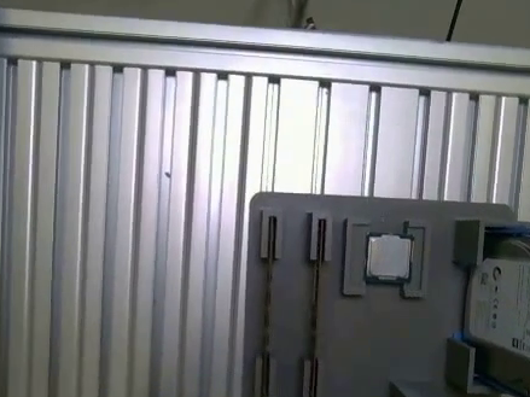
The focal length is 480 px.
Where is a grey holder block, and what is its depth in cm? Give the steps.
Position in the image: (460, 354)
Endpoints: (450, 339), (471, 393)
Size in the image = √((471 - 450)² + (393 - 339)²) = 58 px
True size ≈ 4.4 cm
Distance from the camera = focal length × true size / size in the image = 480 × 4.4 / 58 = 36.4 cm
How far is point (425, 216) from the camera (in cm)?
36.7
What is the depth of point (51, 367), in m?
0.374
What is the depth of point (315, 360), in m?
0.360
